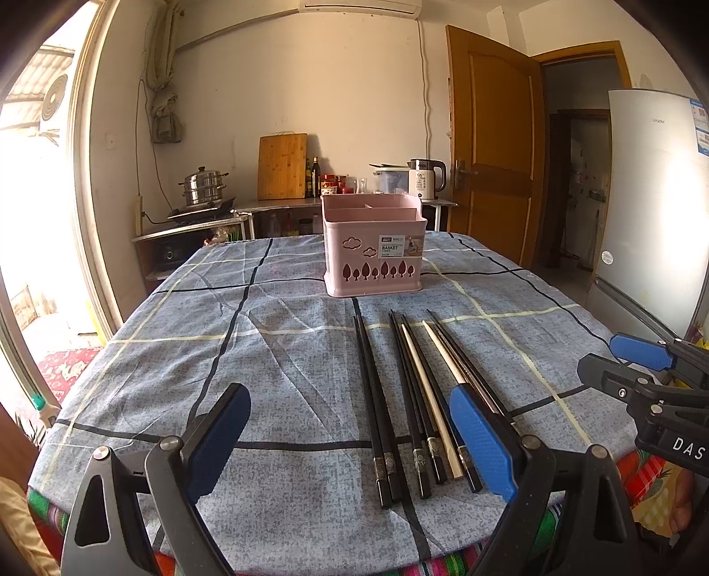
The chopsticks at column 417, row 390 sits 0.23m from the camera.
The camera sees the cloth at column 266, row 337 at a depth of 0.30m.
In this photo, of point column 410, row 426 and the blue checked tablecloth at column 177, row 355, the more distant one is the blue checked tablecloth at column 177, row 355.
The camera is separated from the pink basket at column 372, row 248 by 0.37m.
